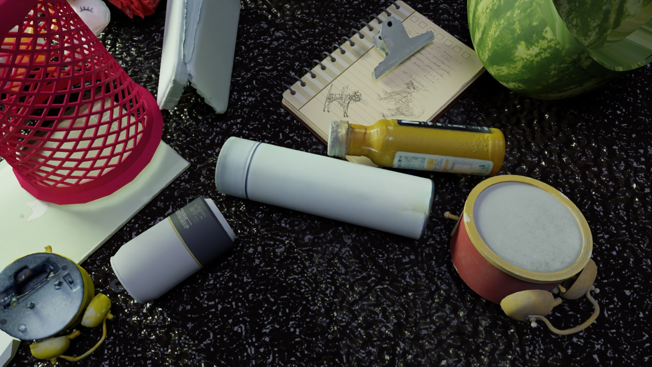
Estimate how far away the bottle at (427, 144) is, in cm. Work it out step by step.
Edge pixels: (329, 138), (505, 153)
Physical size across the line of sight ≈ 19.4 cm
Size in the image = sqrt((505 - 329)^2 + (153 - 138)^2) = 177 px
Focal length ≈ 470 px
Depth = focal length * physical size / size in the image = 470 * 19.4 / 177 = 51.5 cm
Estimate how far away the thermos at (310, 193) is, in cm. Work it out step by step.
Edge pixels: (217, 161), (430, 211)
Physical size across the line of sight ≈ 23.8 cm
Size in the image = sqrt((430 - 217)^2 + (211 - 161)^2) = 219 px
Depth = focal length * physical size / size in the image = 470 * 23.8 / 219 = 51.1 cm
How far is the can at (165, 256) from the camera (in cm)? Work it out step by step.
Edge pixels: (120, 283), (223, 215)
Physical size across the line of sight ≈ 12.7 cm
Size in the image = sqrt((223 - 120)^2 + (283 - 215)^2) = 123 px
Depth = focal length * physical size / size in the image = 470 * 12.7 / 123 = 48.5 cm
